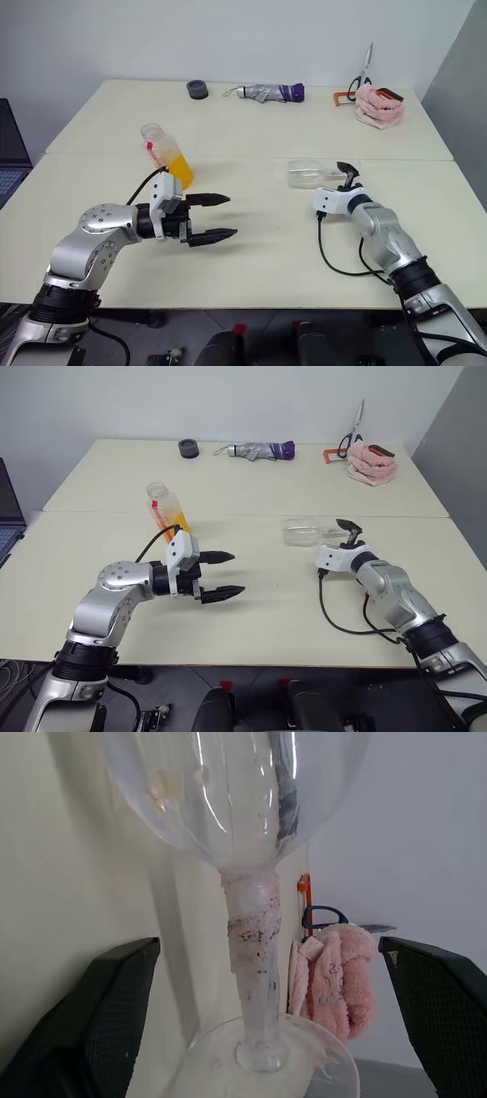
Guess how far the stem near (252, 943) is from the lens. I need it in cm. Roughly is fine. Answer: 10 cm
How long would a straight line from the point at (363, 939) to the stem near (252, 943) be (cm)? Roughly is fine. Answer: 32 cm
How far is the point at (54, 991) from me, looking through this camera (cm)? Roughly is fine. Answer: 7 cm
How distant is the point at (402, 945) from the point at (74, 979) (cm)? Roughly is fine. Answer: 9 cm
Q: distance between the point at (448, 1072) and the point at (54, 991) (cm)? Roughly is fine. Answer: 9 cm
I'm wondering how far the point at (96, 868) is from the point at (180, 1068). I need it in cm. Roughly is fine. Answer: 9 cm
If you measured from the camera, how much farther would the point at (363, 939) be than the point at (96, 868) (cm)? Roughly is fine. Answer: 30 cm
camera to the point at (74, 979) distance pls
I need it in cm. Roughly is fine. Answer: 8 cm
